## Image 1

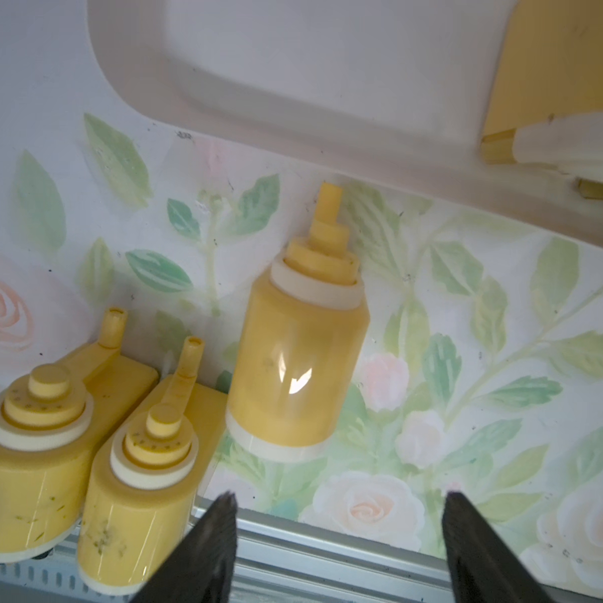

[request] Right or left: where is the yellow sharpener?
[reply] left
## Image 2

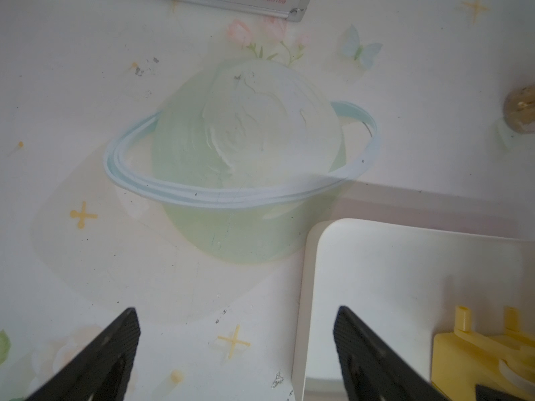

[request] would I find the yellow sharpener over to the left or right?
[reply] right
